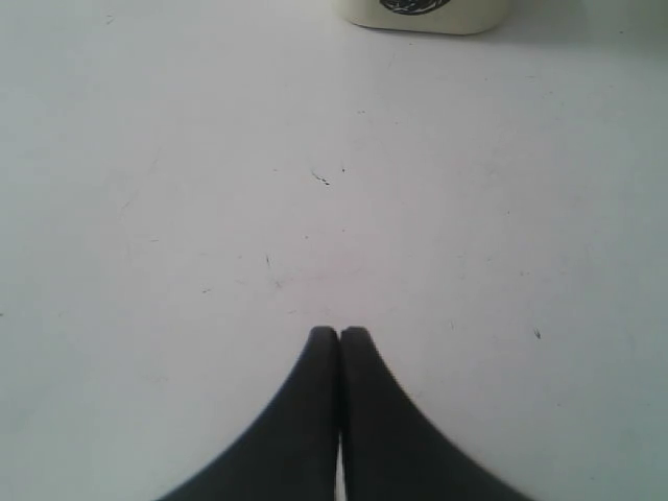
If you measured straight from the point at (381,193) to the point at (30,93) with a ruler, what would you get, in centimeters? Round it. Answer: Around 26 cm.
Give me the range from the camera to the point at (516,230). Answer in centimeters. Round it. Answer: Around 29 cm.
camera to the point at (585,58) distance pls
Answer in centimeters. Round it. Answer: Around 42 cm.
What is the true 3D distance from the point at (51,119) to the point at (496,346), in centimeters? Round it. Answer: Around 31 cm.
